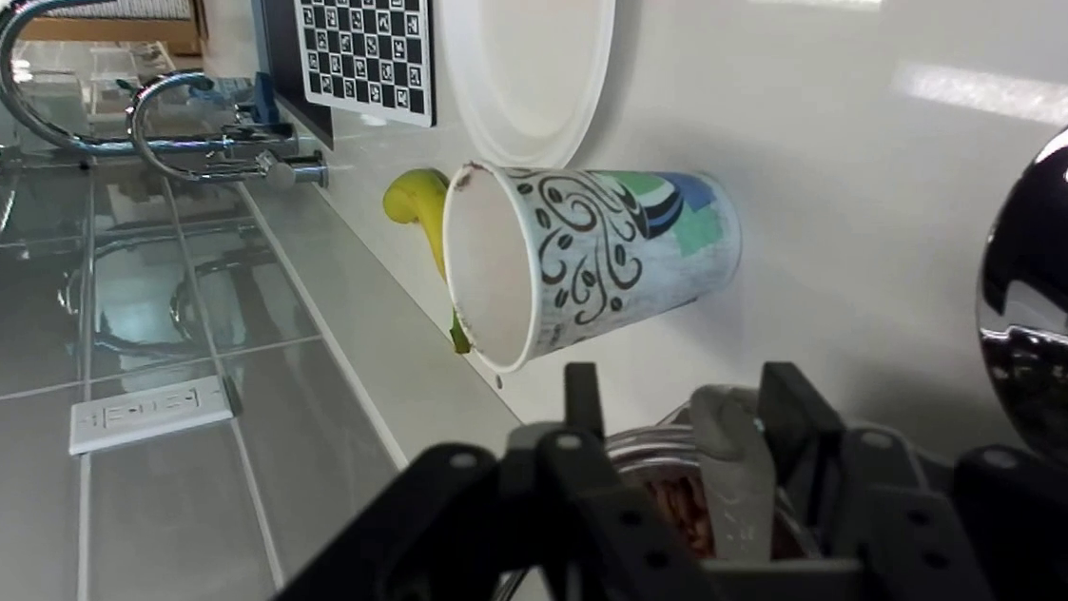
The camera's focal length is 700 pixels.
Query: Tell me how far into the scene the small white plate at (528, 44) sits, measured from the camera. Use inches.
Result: About 17.3 in.
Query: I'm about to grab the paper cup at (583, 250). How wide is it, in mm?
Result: I'd estimate 68 mm.
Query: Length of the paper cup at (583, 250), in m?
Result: Around 0.125 m long.
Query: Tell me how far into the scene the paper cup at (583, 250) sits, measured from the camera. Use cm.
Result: Estimated at 25.7 cm.
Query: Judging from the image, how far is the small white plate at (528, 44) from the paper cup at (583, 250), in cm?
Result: Around 23.9 cm.
